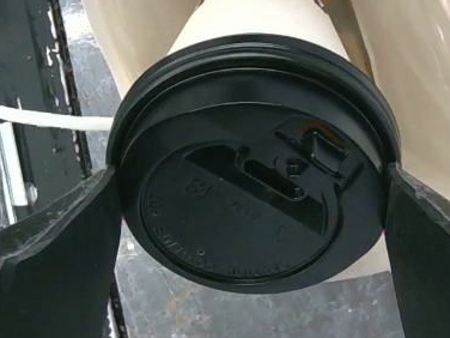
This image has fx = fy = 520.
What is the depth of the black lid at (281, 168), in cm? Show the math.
Physical span: about 7.5 cm
Edges: (112, 132), (387, 192)
Span in pixels = sqrt((387 - 112)^2 + (192 - 132)^2) = 281 px
Distance = focal length * physical span / span in pixels = 520 * 7.5 / 281 = 13.9 cm
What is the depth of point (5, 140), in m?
0.422
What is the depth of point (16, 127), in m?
0.427
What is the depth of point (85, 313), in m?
0.110
